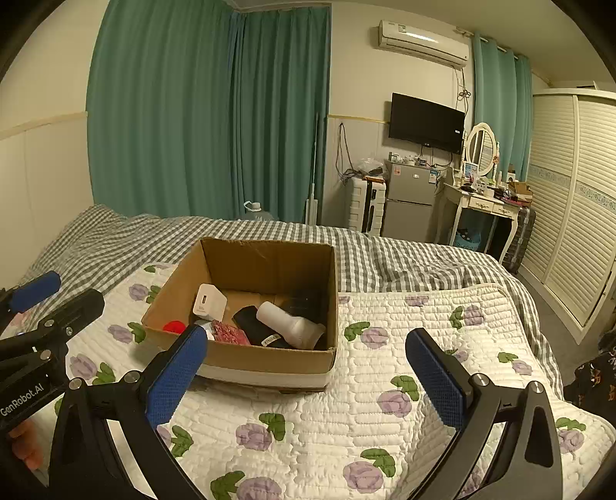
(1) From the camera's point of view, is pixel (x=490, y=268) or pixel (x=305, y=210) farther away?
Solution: pixel (x=305, y=210)
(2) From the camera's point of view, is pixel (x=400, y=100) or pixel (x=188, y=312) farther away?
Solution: pixel (x=400, y=100)
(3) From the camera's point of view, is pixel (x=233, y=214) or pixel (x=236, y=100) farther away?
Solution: pixel (x=233, y=214)
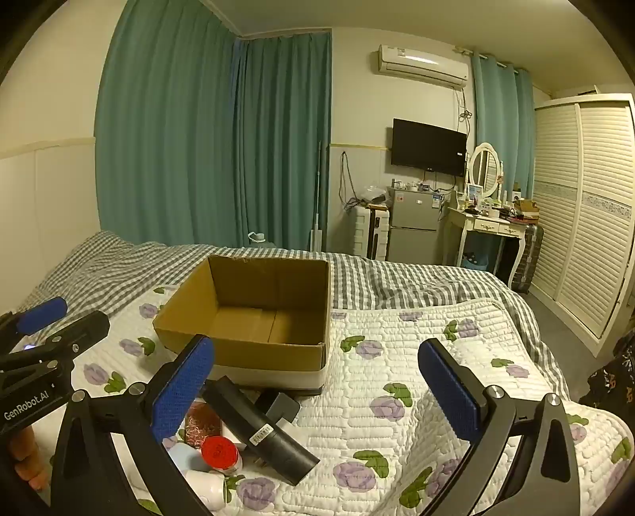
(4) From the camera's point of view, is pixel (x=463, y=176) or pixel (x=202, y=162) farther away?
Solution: pixel (x=463, y=176)
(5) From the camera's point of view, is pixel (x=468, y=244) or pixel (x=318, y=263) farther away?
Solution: pixel (x=468, y=244)
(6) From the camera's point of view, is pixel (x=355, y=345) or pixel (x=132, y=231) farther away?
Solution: pixel (x=132, y=231)
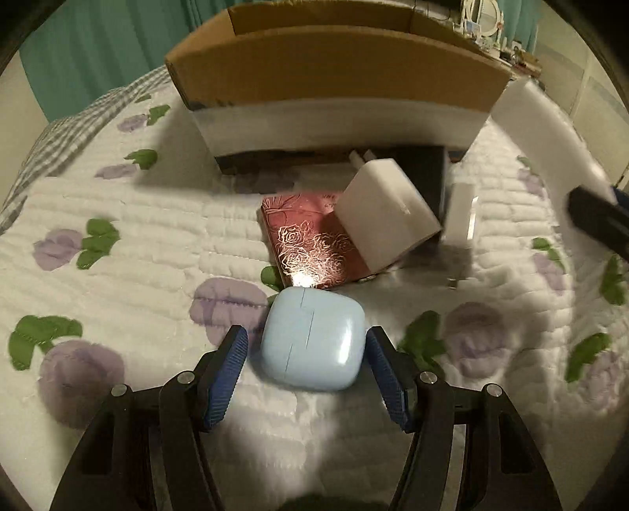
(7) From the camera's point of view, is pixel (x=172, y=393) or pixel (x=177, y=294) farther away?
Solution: pixel (x=177, y=294)
